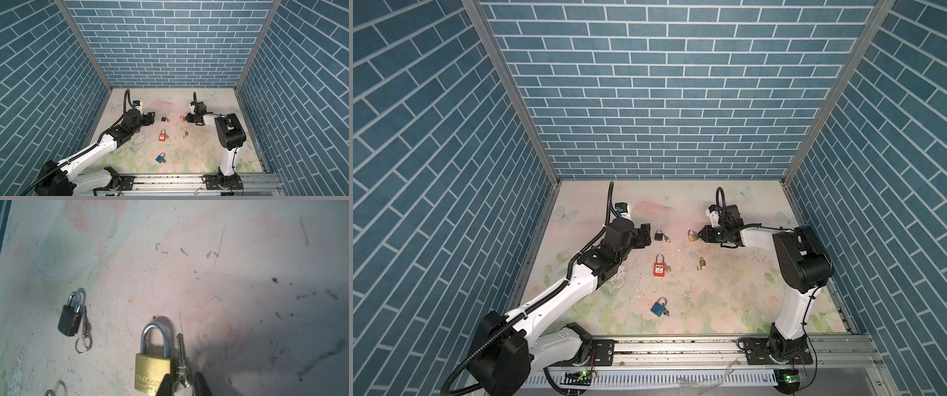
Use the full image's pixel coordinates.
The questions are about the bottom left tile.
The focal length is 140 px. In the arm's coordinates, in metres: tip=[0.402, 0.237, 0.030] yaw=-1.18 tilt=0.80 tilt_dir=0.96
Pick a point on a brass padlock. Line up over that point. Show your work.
Brass padlock: at (154, 372)
Going straight down, the gripper lands at: (188, 375)
Offset right in the picture ≈ -0.024 m
Offset up in the picture ≈ 0.001 m
Picture right, in the arm's axes = (cos(yaw), sin(yaw)) = (cos(-1.18), sin(-1.18)) = (0.381, -0.925)
Picture up, in the arm's axes = (-sin(yaw), cos(yaw)) = (0.925, 0.381)
Move = offset right · picture right + offset up · picture up = -0.024 · (0.381, -0.925) + 0.001 · (0.925, 0.381) = (-0.008, 0.023) m
Target = tip + move = (0.402, 0.237) + (-0.008, 0.023) = (0.394, 0.260) m
Length of the move = √((-0.008)² + 0.023²) = 0.024 m
Lined up already (within 0.02 m)? 0.024 ≥ 0.02, so no
